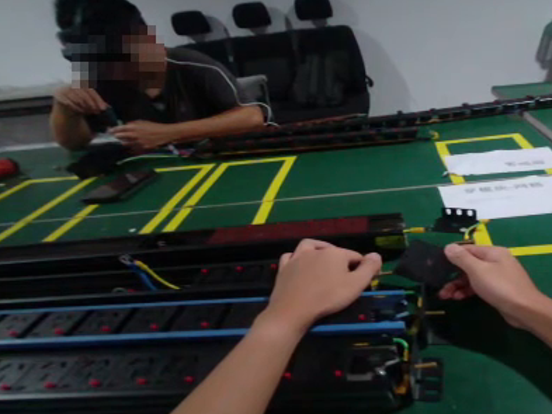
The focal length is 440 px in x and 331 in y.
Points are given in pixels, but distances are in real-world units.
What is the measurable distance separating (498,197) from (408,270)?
284 mm

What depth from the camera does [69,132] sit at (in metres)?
1.360

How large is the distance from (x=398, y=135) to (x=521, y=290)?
69.7cm

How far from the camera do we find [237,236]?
0.592m

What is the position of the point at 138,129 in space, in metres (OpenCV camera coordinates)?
(-0.324, -0.256, 1.227)

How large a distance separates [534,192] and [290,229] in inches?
15.50

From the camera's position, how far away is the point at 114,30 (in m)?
1.284

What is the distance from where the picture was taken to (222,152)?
112.0 centimetres

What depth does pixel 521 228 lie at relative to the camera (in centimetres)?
54.1

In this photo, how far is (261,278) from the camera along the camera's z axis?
52.9 cm

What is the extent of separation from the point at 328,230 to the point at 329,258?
0.416 feet

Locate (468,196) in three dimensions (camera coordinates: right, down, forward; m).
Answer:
(0.311, -0.025, 0.663)

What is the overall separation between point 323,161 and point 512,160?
0.392 m

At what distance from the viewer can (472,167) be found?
0.759 meters

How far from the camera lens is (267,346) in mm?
352

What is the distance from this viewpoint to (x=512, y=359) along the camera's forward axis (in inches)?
14.07

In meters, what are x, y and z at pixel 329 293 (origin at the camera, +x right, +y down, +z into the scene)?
(0.051, 0.108, 0.406)
